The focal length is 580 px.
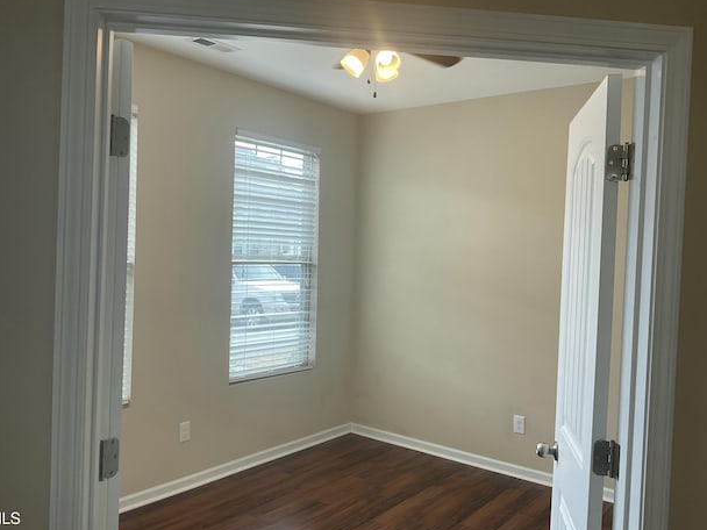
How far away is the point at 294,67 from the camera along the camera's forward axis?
3.58m

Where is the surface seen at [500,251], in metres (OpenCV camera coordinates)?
(1.03, -0.09, 4.08)

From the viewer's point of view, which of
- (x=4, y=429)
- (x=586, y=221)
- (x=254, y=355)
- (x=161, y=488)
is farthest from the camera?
(x=254, y=355)

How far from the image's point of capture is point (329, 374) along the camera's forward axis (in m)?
4.67

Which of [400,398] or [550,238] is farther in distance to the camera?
[400,398]

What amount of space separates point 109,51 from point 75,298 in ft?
1.73

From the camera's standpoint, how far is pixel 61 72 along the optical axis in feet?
3.94

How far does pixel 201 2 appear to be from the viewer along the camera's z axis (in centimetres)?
121

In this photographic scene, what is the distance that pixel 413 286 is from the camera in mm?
4542

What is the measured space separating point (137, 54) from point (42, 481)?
8.53 feet

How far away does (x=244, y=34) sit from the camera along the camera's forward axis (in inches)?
50.6

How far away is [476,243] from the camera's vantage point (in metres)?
4.20

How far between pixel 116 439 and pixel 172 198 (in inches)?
91.6

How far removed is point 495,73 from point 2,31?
2.93m

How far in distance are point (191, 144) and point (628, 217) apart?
9.03 feet

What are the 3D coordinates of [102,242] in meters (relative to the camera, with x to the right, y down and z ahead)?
(-0.53, -0.05, 1.24)

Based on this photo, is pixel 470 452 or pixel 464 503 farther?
pixel 470 452

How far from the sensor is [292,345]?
14.3ft

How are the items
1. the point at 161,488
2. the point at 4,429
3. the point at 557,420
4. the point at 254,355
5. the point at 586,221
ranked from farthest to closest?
the point at 254,355, the point at 161,488, the point at 557,420, the point at 586,221, the point at 4,429

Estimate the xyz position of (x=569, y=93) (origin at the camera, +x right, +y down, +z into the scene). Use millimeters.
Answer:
(1389, -1105, 3768)

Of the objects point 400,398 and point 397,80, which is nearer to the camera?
point 397,80

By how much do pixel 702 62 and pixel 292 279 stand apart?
3.33m

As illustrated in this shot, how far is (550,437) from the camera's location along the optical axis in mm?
3871
